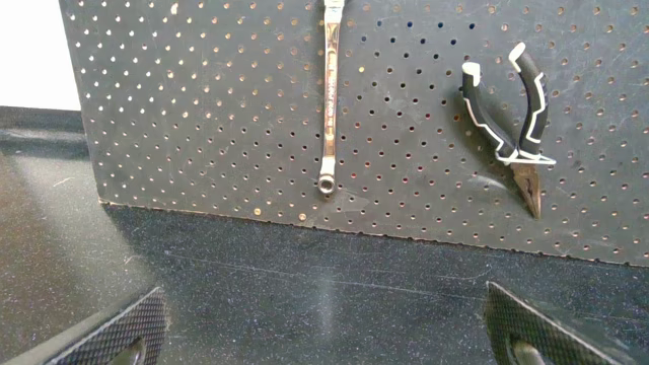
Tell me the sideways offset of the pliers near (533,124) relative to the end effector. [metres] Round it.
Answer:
Estimate: 0.17 m right.
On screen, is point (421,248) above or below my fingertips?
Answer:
Point (421,248) appears above the fingertips in the image.
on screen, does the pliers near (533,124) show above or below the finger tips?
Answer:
In the picture, the pliers near (533,124) is above the finger tips.
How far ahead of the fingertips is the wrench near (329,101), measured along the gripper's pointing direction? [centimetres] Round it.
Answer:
I'd say 24 cm.
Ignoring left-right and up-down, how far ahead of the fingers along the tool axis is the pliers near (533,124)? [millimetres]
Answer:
Estimated 204 mm.
